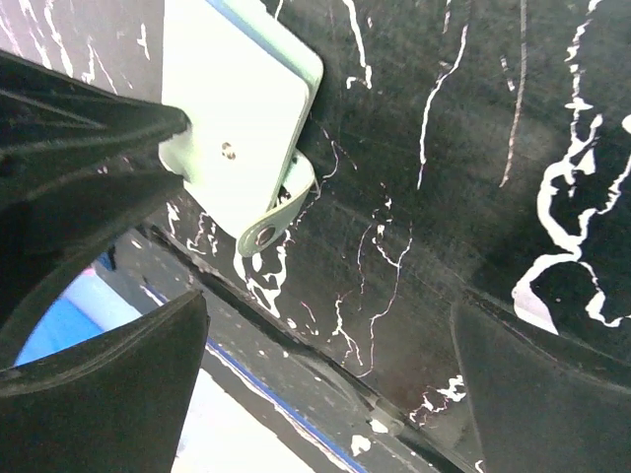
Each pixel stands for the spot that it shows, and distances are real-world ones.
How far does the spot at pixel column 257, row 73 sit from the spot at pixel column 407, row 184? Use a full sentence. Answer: The actual distance between the spot at pixel column 407, row 184 and the spot at pixel column 257, row 73 is close to 6.6cm.
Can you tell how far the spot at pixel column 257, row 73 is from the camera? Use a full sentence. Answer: The spot at pixel column 257, row 73 is at a depth of 15.1cm.
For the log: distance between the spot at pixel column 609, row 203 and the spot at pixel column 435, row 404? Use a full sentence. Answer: The segment joining the spot at pixel column 609, row 203 and the spot at pixel column 435, row 404 has a length of 13.0cm.
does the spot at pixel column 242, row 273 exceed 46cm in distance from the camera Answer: No.
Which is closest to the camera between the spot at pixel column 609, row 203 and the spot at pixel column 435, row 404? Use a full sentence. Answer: Of the spot at pixel column 609, row 203 and the spot at pixel column 435, row 404, the lower depth value goes to the spot at pixel column 609, row 203.
